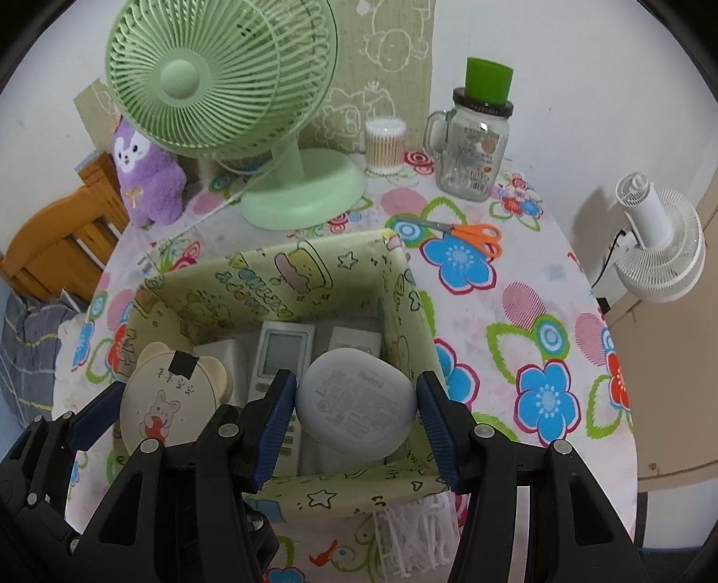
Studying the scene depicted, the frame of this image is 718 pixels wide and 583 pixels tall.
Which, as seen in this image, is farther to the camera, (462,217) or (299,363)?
(462,217)

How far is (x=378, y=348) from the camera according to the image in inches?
7.87

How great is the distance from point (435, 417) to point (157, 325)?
0.657 ft

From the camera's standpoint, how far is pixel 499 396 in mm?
201

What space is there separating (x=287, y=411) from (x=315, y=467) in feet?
0.33

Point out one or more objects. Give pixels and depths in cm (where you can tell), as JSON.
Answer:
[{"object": "remote control", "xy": [284, 350], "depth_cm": 20.4}, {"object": "flowered tablecloth", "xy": [561, 359], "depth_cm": 21.3}, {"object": "pale grey oval earbud case", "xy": [353, 399], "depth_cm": 10.6}, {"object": "glass jar", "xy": [471, 147]}, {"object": "green fan", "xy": [233, 89], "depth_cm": 14.2}, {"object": "printed fabric box", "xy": [313, 268], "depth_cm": 18.4}]

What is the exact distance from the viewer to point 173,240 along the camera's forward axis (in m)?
0.33

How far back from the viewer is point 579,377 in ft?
0.66

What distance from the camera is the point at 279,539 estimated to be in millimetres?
144

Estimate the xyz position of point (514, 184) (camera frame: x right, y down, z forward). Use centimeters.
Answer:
(24.1, -17.0, 36.1)

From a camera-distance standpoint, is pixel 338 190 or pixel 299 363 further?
pixel 338 190

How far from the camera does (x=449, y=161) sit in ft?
1.00

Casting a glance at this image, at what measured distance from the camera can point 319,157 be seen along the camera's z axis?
0.36 metres

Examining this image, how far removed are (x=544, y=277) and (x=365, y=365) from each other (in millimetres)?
263

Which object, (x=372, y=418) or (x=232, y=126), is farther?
(x=232, y=126)

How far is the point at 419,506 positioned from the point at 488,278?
222 millimetres

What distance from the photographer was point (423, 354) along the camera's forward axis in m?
0.13

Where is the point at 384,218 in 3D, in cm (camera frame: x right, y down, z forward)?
(3.0, -8.7, 32.0)
